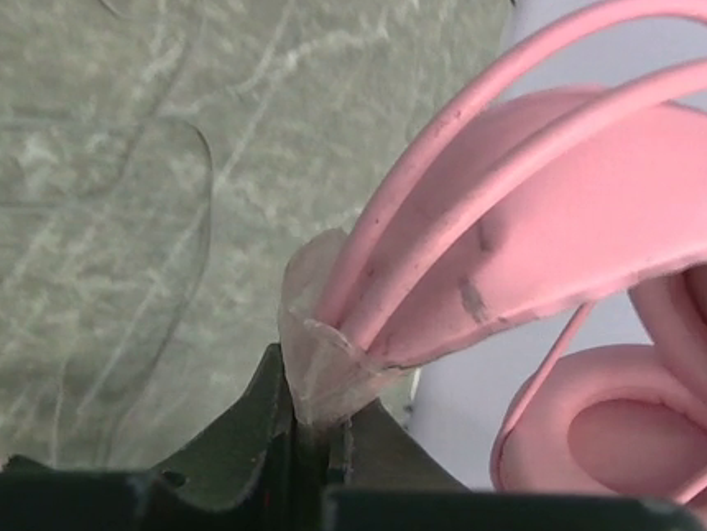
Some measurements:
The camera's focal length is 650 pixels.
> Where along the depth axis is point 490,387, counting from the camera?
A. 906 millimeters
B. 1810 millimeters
A
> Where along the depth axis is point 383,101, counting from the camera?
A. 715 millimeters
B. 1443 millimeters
A
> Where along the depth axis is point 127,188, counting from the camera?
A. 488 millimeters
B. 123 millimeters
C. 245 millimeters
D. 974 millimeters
A
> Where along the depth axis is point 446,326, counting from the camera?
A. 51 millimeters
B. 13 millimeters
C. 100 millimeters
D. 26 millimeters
C
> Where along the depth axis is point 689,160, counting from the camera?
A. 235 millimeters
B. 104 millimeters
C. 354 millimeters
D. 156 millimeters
B
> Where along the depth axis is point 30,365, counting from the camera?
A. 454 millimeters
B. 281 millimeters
A
